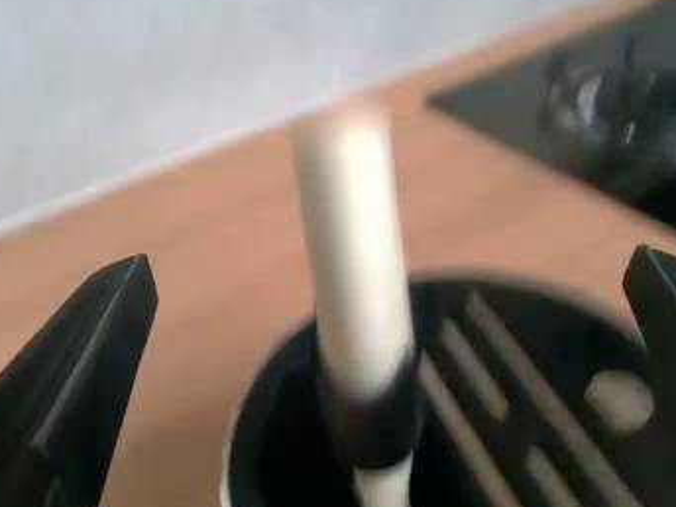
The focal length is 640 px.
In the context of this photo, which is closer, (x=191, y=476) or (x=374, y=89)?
(x=191, y=476)

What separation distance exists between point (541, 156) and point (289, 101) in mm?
286

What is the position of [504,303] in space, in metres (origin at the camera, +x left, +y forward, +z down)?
(-0.055, 0.212, 0.017)

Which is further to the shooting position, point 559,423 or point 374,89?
point 374,89

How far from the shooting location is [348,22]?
29.20 inches

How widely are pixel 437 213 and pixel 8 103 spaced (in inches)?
15.38

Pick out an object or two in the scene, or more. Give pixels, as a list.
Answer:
- handle (352, 274)

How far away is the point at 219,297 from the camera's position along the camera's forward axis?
0.51 meters

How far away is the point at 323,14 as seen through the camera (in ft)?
2.34

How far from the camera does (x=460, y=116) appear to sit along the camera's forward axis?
0.75m

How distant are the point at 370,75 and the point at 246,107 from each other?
17.5cm

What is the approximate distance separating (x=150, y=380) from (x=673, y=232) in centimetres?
46.4

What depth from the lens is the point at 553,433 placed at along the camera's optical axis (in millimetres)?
174

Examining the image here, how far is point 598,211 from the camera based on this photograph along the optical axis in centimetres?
60.0

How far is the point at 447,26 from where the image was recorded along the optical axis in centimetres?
83.9

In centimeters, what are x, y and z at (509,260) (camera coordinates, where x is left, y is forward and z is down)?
(-14.7, 54.6, 0.6)

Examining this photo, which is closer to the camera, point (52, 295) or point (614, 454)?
point (614, 454)

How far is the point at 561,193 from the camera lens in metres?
0.63
